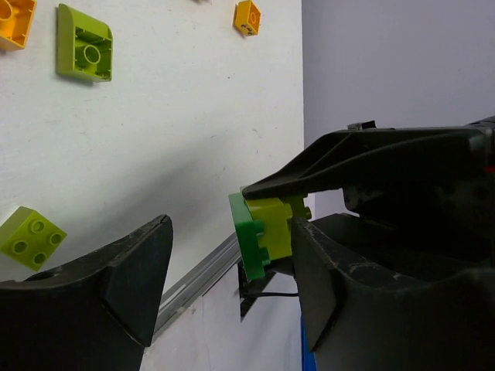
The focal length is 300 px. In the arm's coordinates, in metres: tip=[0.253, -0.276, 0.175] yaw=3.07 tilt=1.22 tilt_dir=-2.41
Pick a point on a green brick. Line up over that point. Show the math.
Green brick: at (29, 237)
Spot straight below the gripper: (45, 195)
Gap right in the picture ≈ -0.022 m
Gap up in the picture ≈ -0.024 m
Picture right, in the arm's axes = (cos(yaw), sin(yaw)) = (cos(3.07), sin(3.07)) = (-0.997, 0.072)
Picture up, in the arm's axes = (-sin(yaw), cos(yaw)) = (-0.072, -0.997)
Move = gap right · picture right + gap up · picture up = -0.022 · (-0.997, 0.072) + (-0.024) · (-0.072, -0.997) = (0.024, 0.022) m
Goal = tip + move = (0.253, -0.276) + (0.024, 0.022) = (0.277, -0.254) m
Length of the move = √(0.024² + 0.022²) = 0.033 m
Lined up before moving (within 0.02 m)? 0.033 ≥ 0.02, so no
